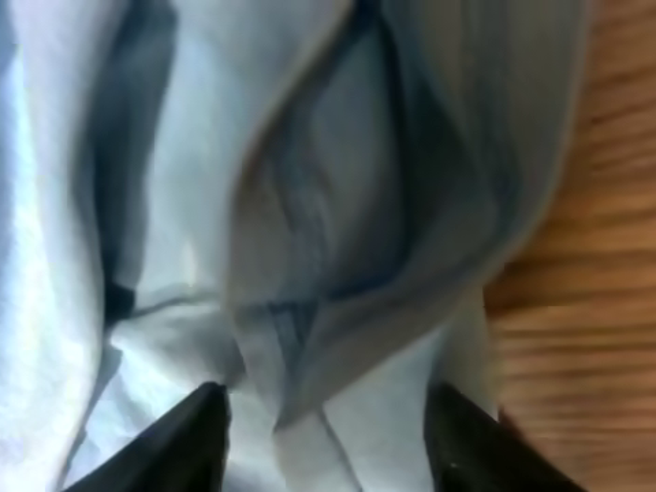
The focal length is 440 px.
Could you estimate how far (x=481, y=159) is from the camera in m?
0.099

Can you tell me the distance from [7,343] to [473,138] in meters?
0.158

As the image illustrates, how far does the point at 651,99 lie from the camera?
0.081m

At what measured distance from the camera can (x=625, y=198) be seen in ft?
0.291

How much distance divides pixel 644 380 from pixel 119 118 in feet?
0.473

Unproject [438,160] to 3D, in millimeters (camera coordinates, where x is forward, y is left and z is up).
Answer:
(101, -25, 19)

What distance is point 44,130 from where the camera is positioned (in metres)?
0.112

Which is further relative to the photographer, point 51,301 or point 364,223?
point 51,301

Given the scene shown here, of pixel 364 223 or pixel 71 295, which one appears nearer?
pixel 364 223

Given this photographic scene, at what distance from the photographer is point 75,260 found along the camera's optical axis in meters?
0.129

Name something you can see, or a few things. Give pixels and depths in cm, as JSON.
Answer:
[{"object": "shirt", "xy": [166, 205], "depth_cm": 12.0}]

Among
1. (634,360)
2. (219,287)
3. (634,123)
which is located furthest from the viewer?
(219,287)

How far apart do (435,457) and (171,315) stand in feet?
0.277

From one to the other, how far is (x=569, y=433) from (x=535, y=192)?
6.5 centimetres

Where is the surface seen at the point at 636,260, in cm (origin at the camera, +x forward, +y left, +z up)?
(9.4, -6.5, -0.3)

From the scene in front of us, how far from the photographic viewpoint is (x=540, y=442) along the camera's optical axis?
117 millimetres

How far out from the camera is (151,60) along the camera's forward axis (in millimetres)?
104

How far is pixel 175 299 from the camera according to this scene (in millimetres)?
131
